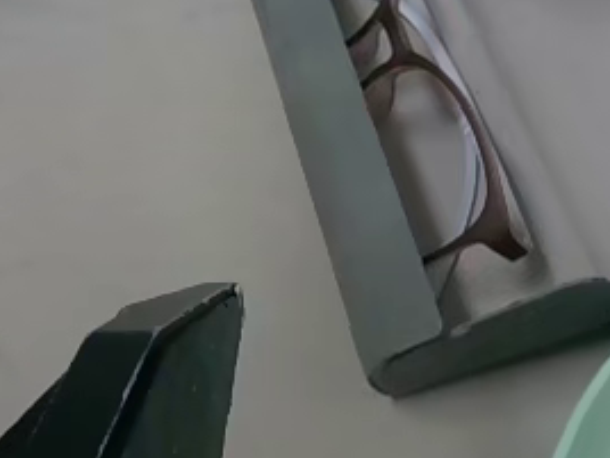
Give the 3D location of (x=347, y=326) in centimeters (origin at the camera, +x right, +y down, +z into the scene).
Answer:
(1.1, 2.5, 22.4)

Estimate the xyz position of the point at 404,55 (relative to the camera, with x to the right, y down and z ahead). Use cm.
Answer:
(2.9, -5.0, 26.2)

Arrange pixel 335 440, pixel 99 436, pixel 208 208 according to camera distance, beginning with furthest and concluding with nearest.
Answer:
pixel 208 208 → pixel 335 440 → pixel 99 436

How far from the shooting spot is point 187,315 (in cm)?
8.9

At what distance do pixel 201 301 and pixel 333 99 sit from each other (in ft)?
0.512

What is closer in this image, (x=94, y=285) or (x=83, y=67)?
(x=94, y=285)

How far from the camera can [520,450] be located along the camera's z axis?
0.679 ft

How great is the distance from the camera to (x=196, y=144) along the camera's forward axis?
0.836ft

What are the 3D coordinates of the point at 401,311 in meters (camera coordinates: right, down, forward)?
(0.023, 0.020, 0.210)

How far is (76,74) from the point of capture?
10.54 inches

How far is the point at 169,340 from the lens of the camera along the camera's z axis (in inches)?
3.25

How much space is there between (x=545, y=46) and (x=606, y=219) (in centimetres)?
6.7

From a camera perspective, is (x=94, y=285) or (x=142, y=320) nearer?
(x=142, y=320)

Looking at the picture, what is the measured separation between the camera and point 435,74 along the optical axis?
0.850 ft

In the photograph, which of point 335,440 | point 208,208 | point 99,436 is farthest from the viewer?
point 208,208

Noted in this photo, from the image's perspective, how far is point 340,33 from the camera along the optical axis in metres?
0.258

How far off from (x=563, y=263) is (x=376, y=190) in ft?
0.168

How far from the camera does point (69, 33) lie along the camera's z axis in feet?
0.910

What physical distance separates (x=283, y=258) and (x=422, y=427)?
56mm

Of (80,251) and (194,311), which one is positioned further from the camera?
(80,251)

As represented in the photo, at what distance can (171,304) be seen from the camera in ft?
0.315

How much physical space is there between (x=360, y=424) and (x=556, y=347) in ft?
0.175
